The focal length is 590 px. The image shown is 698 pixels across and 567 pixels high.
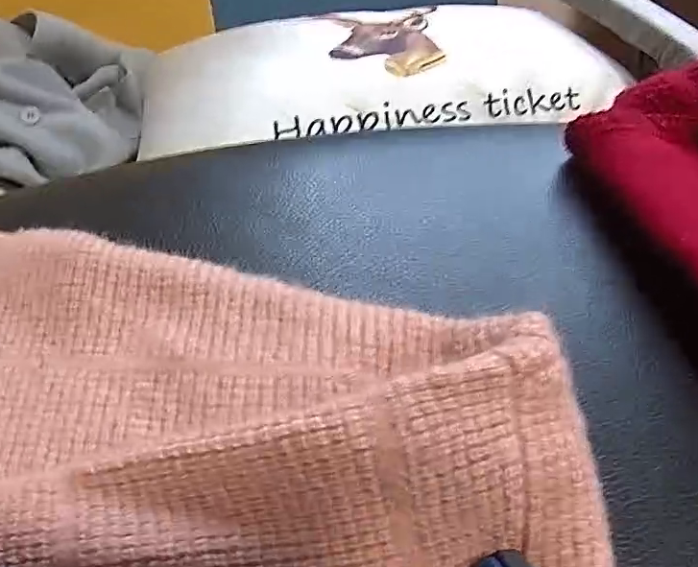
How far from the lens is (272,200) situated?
21.8 cm

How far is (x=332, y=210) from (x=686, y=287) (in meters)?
0.128

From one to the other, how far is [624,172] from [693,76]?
0.258 feet

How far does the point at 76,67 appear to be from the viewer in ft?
1.880

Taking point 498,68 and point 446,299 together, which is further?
point 498,68

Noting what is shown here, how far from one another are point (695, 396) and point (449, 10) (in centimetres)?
53.4

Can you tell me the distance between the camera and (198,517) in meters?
0.104

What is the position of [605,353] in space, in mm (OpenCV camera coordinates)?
(75, 17, 161)

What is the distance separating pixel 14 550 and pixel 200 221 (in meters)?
0.138

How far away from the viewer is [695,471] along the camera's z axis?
13.1cm

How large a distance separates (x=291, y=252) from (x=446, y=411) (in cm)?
9.6

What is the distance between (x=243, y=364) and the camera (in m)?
0.144

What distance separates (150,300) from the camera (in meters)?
0.159

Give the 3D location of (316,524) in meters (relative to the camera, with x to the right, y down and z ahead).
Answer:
(-0.005, 0.045, 0.105)

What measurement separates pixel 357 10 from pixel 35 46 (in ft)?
1.243

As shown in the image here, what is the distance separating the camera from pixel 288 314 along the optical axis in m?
0.155

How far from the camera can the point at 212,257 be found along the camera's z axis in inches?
7.69

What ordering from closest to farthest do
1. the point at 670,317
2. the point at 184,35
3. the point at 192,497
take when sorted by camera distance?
the point at 192,497, the point at 670,317, the point at 184,35

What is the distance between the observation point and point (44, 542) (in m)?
0.099

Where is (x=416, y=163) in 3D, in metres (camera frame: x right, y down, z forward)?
(0.028, -0.048, 0.235)

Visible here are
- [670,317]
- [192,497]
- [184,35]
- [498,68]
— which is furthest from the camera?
[184,35]

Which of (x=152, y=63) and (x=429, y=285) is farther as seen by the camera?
(x=152, y=63)

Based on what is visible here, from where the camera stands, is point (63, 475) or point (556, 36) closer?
point (63, 475)
